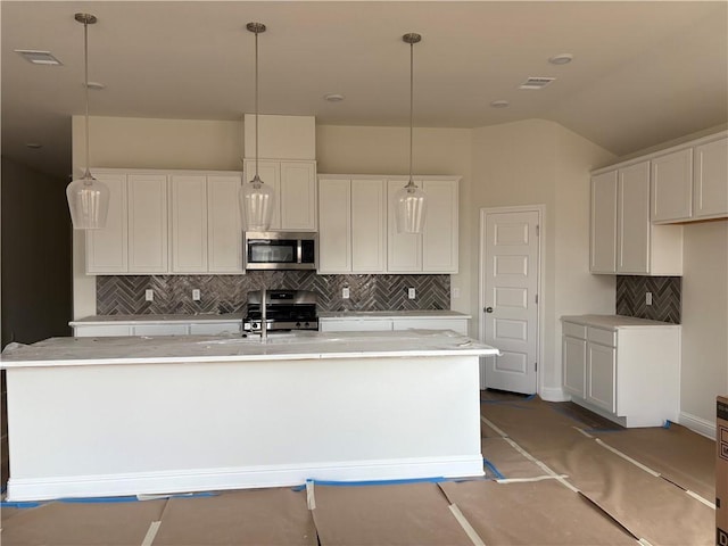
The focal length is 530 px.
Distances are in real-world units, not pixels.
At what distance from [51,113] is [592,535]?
5.73 m

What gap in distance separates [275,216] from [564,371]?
10.9 ft

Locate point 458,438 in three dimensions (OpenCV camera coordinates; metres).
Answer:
(0.63, 1.10, 3.50)

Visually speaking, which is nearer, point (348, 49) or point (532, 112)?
point (348, 49)

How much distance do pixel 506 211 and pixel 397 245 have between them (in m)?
1.24

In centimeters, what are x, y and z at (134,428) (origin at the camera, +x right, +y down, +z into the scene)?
(-140, 95, 322)

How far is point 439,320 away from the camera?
5391mm

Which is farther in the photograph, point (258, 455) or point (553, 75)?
point (553, 75)

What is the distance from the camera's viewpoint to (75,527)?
2814 mm

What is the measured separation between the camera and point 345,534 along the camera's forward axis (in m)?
2.75

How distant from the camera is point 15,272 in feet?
23.3

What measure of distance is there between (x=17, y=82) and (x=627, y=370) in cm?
562

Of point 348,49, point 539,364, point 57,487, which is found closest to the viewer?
point 57,487

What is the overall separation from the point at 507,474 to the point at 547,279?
8.16 ft

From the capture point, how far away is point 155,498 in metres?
3.14

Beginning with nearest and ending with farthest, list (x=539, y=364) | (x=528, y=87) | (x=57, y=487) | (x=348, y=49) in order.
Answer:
(x=57, y=487)
(x=348, y=49)
(x=528, y=87)
(x=539, y=364)

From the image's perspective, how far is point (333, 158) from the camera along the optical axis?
229 inches

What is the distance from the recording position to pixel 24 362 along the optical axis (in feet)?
9.52

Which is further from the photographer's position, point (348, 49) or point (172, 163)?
point (172, 163)

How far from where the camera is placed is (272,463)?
131 inches

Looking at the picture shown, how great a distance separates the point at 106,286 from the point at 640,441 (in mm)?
5178

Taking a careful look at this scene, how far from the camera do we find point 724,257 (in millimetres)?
4109

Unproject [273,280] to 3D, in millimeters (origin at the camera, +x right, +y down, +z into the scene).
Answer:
(-978, 80, 5691)
